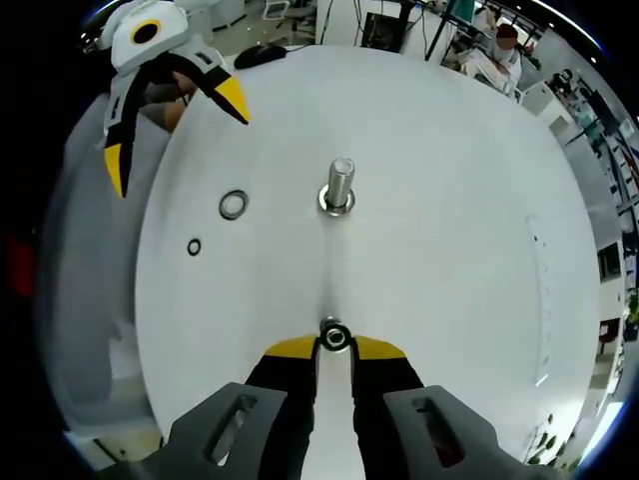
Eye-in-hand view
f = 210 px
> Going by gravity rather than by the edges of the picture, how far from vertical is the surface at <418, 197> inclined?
90 deg.
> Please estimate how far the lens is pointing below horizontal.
74 deg.
